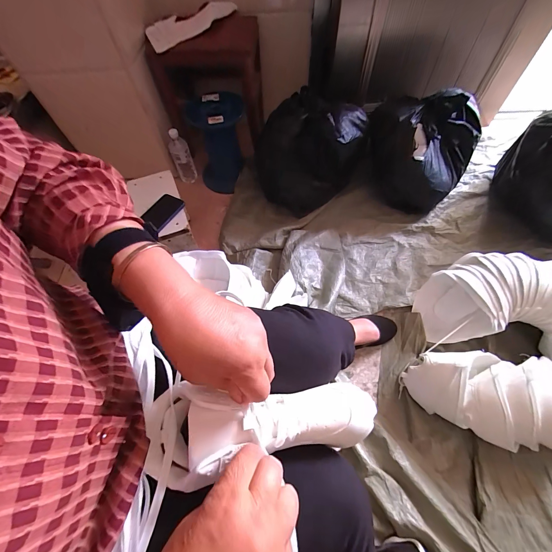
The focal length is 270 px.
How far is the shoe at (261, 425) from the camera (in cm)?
28.8
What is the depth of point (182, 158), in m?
0.99
